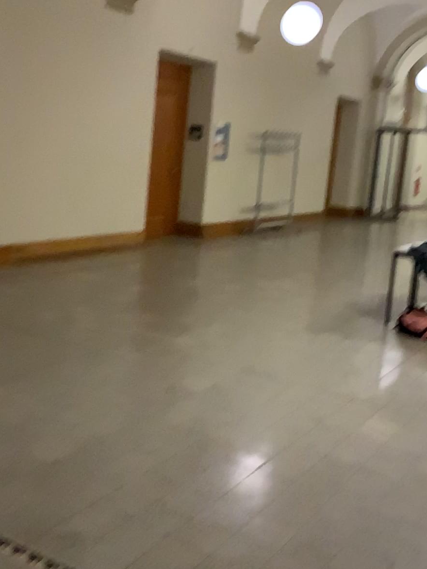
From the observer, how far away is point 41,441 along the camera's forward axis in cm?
379

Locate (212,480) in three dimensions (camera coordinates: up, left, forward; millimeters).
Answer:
(-892, 2, 3576)

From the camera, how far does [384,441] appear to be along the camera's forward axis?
4225 mm

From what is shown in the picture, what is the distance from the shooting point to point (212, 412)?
4371 mm

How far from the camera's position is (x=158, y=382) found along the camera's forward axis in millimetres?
4709

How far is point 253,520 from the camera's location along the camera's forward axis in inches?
129

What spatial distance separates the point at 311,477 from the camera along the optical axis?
3.72 meters

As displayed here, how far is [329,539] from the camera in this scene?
3.19m

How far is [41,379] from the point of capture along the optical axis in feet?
15.1

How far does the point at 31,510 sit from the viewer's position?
3.16 m
